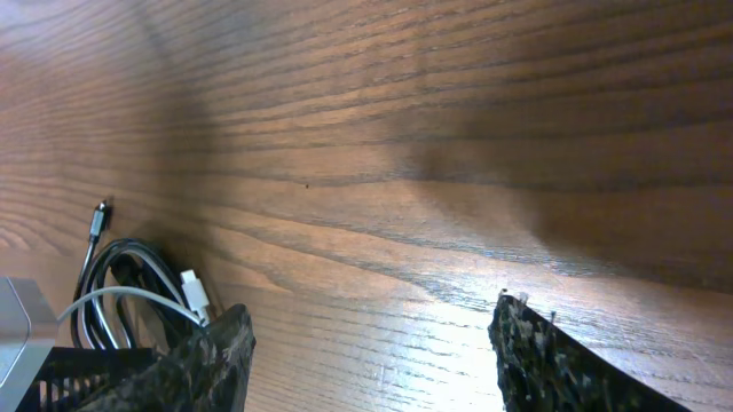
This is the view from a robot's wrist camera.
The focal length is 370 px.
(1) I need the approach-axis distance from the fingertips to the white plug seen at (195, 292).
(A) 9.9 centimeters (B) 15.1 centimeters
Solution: A
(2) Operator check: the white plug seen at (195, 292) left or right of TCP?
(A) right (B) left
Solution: B
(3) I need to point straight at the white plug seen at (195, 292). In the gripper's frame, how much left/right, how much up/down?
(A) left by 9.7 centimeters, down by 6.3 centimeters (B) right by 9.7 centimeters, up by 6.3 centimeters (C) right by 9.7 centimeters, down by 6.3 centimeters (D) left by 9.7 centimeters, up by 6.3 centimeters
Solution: A
